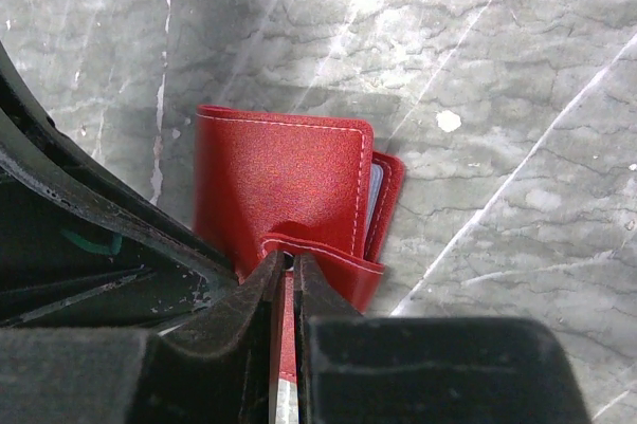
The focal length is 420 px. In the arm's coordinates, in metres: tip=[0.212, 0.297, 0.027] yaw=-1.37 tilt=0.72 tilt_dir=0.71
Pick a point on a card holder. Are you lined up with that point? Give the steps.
Card holder: pixel (277, 176)
Spot straight below the gripper: (318, 239)
Offset right in the picture ~ -0.009 m
Offset up in the picture ~ 0.028 m
Picture right, in the arm's axes = (cos(yaw), sin(yaw)) = (cos(-1.37), sin(-1.37)) = (0.199, -0.980)
Picture up, in the arm's axes = (-sin(yaw), cos(yaw)) = (0.980, 0.199)
Move = offset right * picture right + offset up * picture up = -0.009 * (0.199, -0.980) + 0.028 * (0.980, 0.199) = (0.026, 0.014) m
Target = tip + move = (0.212, 0.297) + (0.026, 0.014) = (0.238, 0.311) m
Distance to move = sqrt(0.026**2 + 0.014**2) = 0.030 m
Lined up (within 0.02 m)? 0.030 >= 0.02, so no
